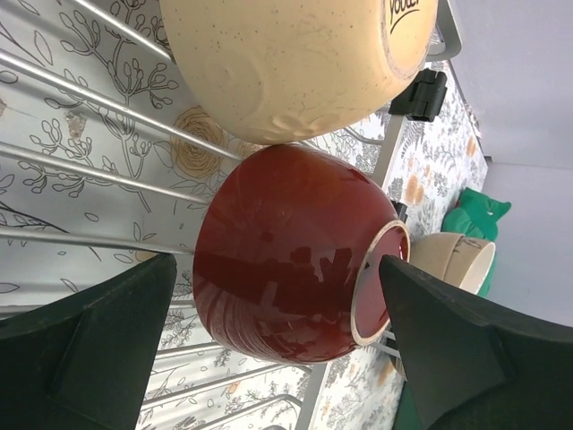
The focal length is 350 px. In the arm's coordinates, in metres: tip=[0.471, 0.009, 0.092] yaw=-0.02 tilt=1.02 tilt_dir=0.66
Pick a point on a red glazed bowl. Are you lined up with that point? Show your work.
Red glazed bowl: pixel (299, 228)
Spot straight below the gripper: (276, 260)
Gap right in the image ≈ -0.001 m
Gap up in the image ≈ 0.017 m
Image right, in the arm's axes = (cos(yaw), sin(yaw)) = (cos(-0.02), sin(-0.02)) = (1.000, -0.020)
Image up, in the arm's axes = (-sin(yaw), cos(yaw)) = (0.020, 1.000)
Move = gap right · image right + gap up · image up = -0.001 · (1.000, -0.020) + 0.017 · (0.020, 1.000) = (-0.001, 0.017) m
Target = tip + move = (0.471, 0.009) + (-0.001, 0.017) = (0.470, 0.026) m
Distance to move = √((-0.001)² + 0.017²) = 0.017 m
Lined up (within 0.02 m)? 0.017 < 0.02, so yes
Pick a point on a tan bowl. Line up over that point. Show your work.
Tan bowl: pixel (281, 72)
Spot straight below the gripper: (276, 260)
Gap right in the image ≈ -0.010 m
Gap up in the image ≈ 0.073 m
Image right, in the arm's axes = (cos(yaw), sin(yaw)) = (cos(-0.02), sin(-0.02)) = (1.000, -0.020)
Image up, in the arm's axes = (-sin(yaw), cos(yaw)) = (0.020, 1.000)
Move = gap right · image right + gap up · image up = -0.010 · (1.000, -0.020) + 0.073 · (0.020, 1.000) = (-0.009, 0.073) m
Target = tip + move = (0.471, 0.009) + (-0.009, 0.073) = (0.462, 0.082) m
Distance to move = √((-0.009)² + 0.073²) = 0.074 m
Lined up to begin with (within 0.02 m)? 0.074 ≥ 0.02, so no
